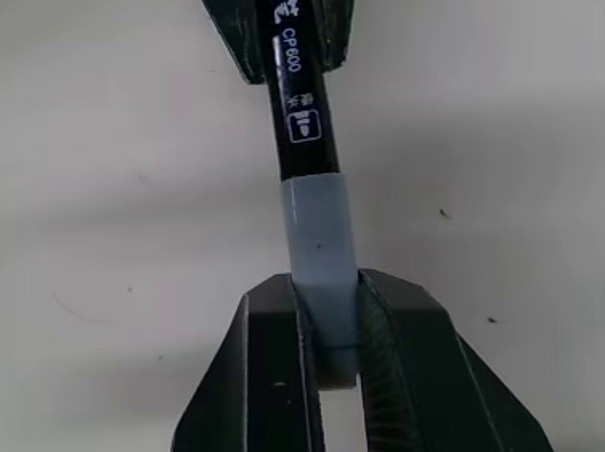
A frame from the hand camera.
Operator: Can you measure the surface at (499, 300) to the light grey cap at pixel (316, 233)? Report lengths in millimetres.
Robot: 96 millimetres
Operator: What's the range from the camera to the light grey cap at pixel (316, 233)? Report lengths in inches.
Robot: Approximately 3.8 inches.
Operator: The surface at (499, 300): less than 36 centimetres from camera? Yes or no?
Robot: yes
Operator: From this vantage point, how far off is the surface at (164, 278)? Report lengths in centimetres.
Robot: Close to 15.5 centimetres.
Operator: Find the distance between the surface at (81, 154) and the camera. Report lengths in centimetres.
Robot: It's about 16.1 centimetres away.
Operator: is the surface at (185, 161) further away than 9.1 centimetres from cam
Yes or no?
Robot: yes
